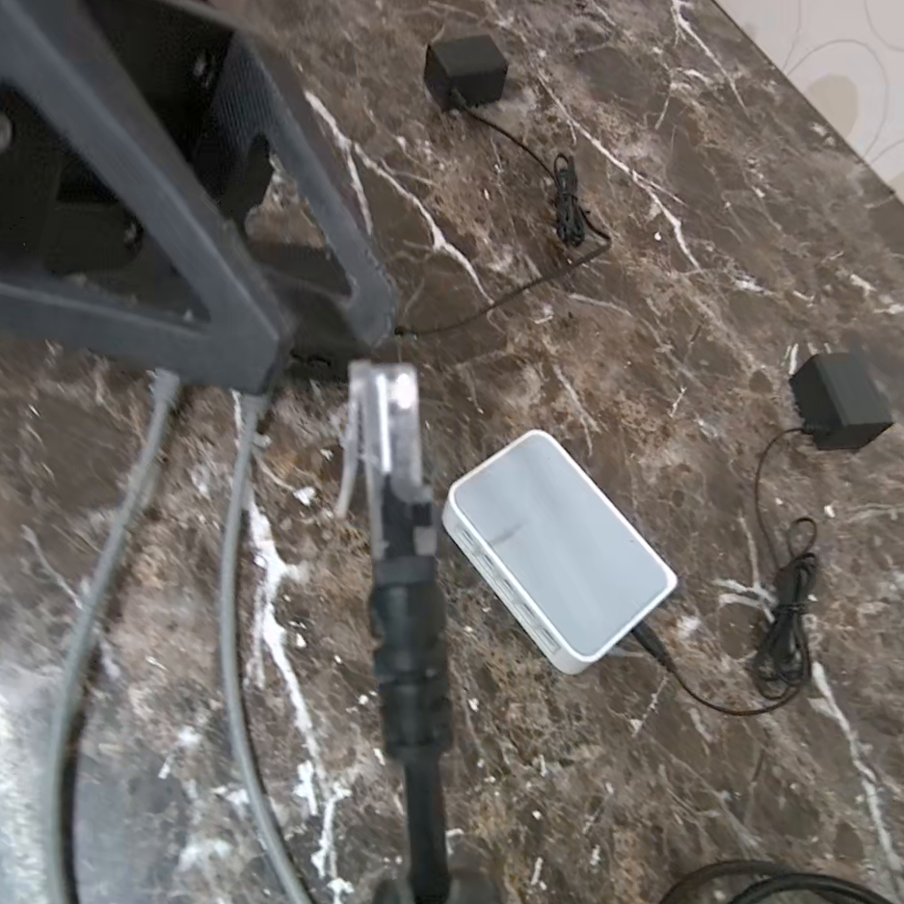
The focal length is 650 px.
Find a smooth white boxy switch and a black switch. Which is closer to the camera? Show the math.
Smooth white boxy switch: pixel (539, 529), depth ≈ 31.6 cm
Black switch: pixel (467, 67), depth ≈ 45.1 cm
Comparison: 31.6 < 45.1
Closer to the camera: smooth white boxy switch
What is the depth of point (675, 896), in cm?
27.7
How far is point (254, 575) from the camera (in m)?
0.309
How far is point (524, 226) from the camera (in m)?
0.432
